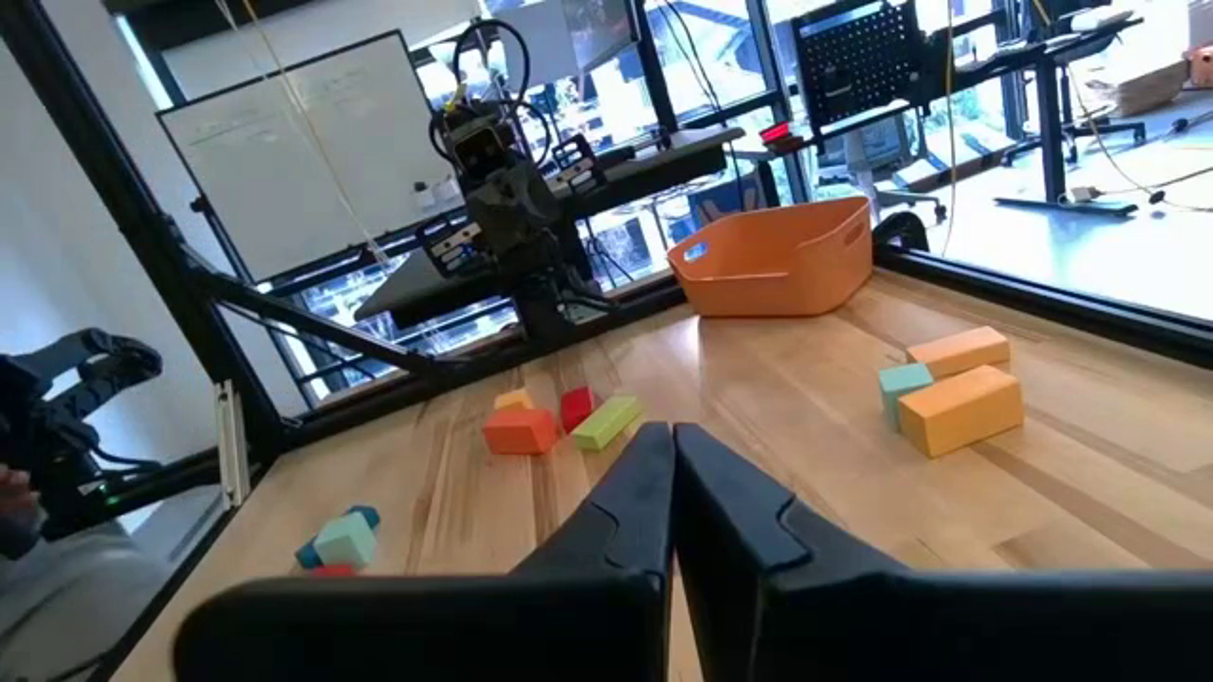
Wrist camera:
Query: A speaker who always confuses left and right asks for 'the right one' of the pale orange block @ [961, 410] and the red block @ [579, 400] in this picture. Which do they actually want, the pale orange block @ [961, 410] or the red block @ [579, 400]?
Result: The red block
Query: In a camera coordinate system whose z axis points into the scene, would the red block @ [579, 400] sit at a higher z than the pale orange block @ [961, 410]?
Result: Yes
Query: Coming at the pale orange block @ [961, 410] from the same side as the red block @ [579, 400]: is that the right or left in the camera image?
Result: Left
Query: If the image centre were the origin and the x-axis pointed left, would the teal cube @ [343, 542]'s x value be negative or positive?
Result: Positive
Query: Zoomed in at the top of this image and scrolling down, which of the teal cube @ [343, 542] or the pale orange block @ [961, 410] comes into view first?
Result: The pale orange block
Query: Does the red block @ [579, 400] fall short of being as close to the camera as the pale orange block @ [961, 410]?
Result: Yes
